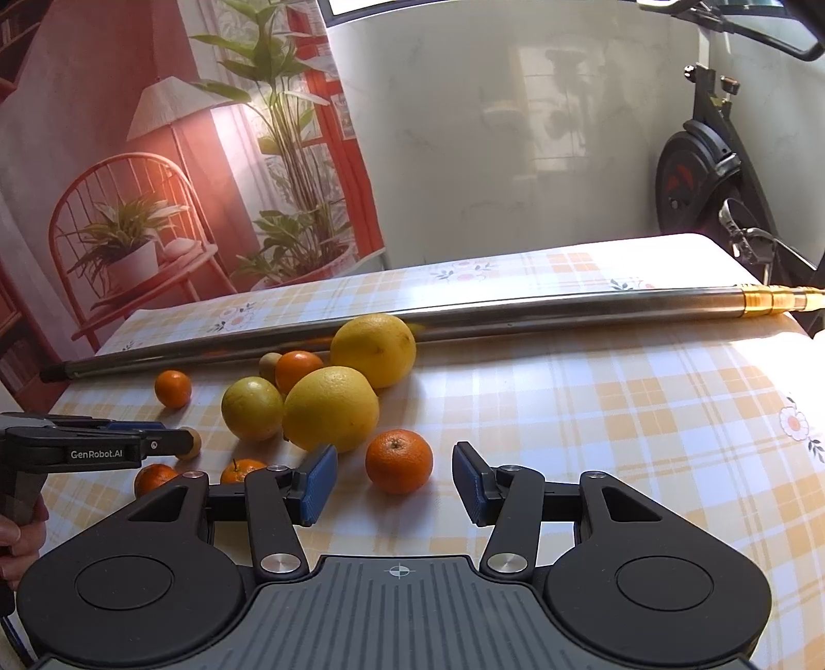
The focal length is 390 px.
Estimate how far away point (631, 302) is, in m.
0.26
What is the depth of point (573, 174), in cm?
114.3
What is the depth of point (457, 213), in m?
1.30
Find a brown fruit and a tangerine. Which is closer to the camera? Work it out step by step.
Brown fruit: pixel (190, 445), depth ≈ 25.9 cm
Tangerine: pixel (398, 462), depth ≈ 20.0 cm
Comparison: 20.0 < 25.9
Closer to the camera: tangerine
